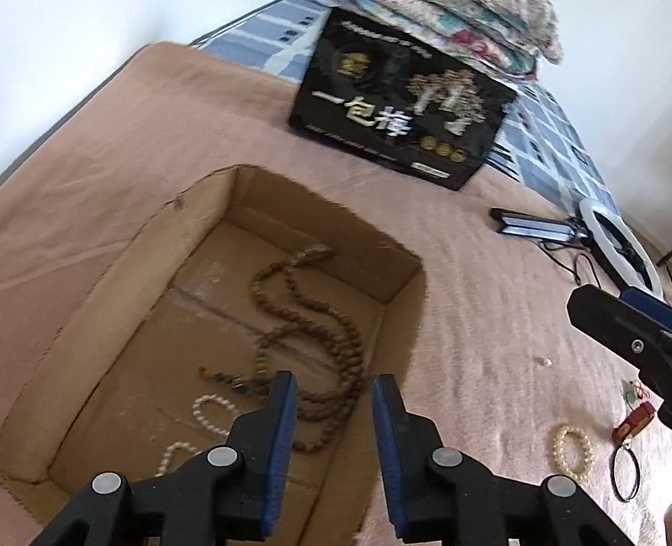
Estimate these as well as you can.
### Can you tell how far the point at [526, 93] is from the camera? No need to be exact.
about 107 cm

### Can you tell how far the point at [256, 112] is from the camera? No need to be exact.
about 42 cm

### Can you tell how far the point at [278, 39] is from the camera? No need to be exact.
about 63 cm

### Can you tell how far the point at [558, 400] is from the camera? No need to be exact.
about 32 cm

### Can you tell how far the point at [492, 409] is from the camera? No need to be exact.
about 29 cm

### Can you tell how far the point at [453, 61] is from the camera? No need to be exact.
about 35 cm

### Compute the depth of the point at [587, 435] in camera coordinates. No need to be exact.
about 31 cm

